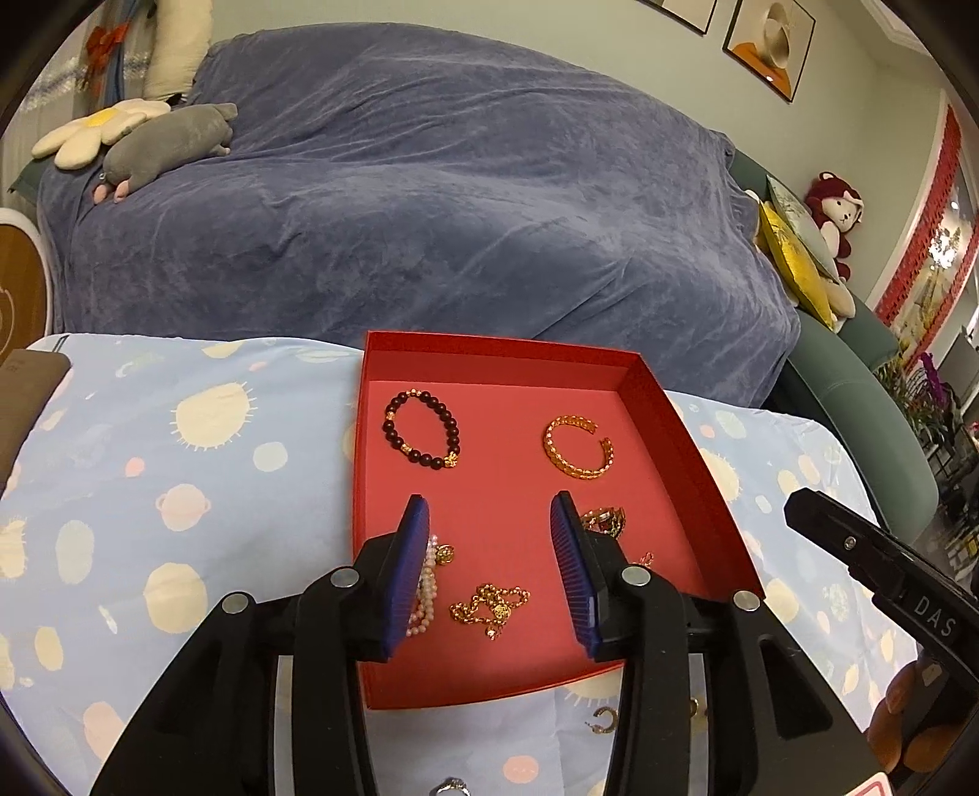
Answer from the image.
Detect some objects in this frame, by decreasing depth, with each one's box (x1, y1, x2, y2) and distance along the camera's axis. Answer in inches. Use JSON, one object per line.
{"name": "yellow pillow", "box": [760, 203, 835, 329], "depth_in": 37.1}
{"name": "gold bangle", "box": [543, 415, 614, 480], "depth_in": 12.4}
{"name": "black bead bracelet", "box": [382, 389, 460, 470], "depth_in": 10.0}
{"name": "red box", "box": [352, 332, 764, 709], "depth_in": 9.8}
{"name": "gold bangle", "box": [579, 507, 626, 539], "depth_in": 9.6}
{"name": "gold chain necklace", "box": [449, 584, 530, 640], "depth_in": 7.9}
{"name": "white pearl bracelet", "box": [406, 535, 438, 637], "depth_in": 7.1}

